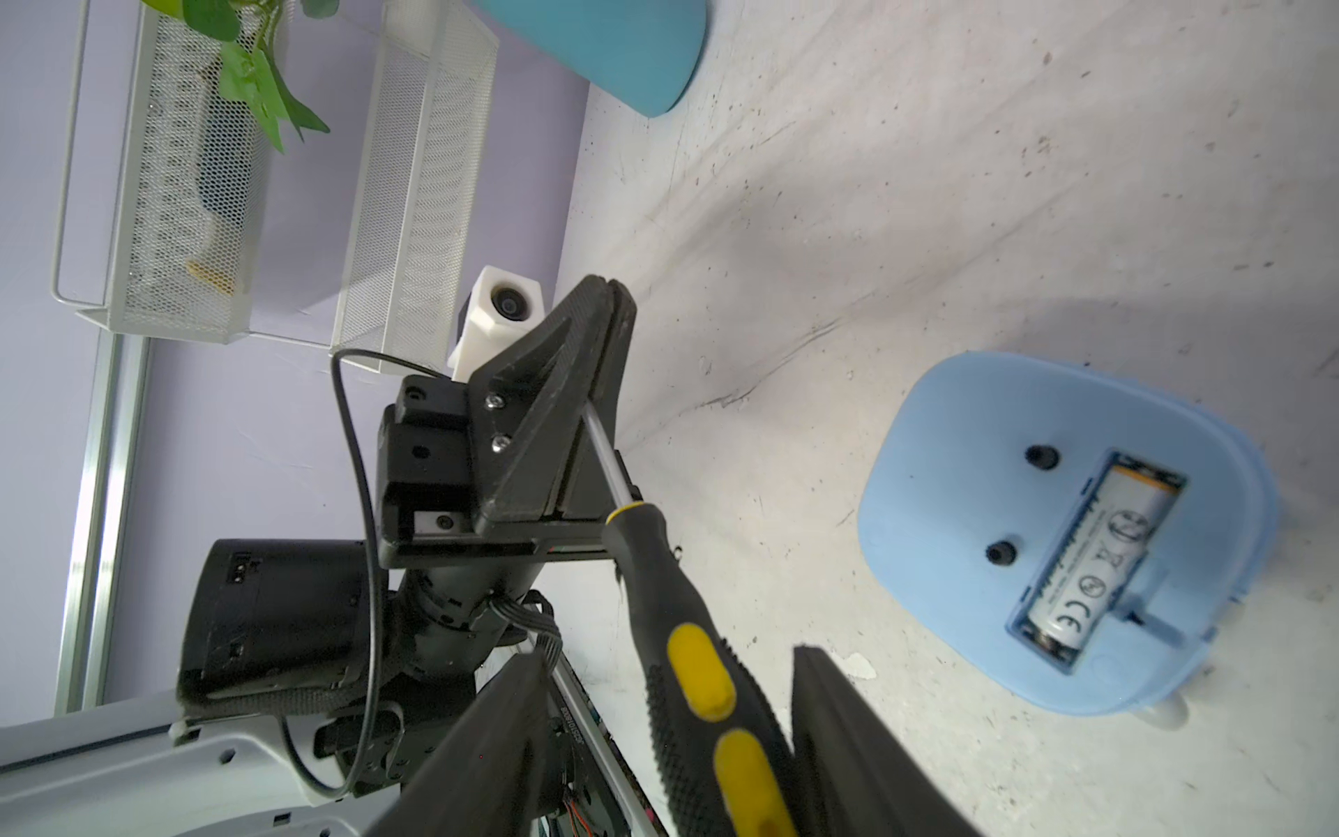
Which one is deeper in the image, the alarm or the battery?
A) the alarm
B) the battery

A

What's your best estimate of how long the battery is?
A) 3 cm
B) 6 cm

B

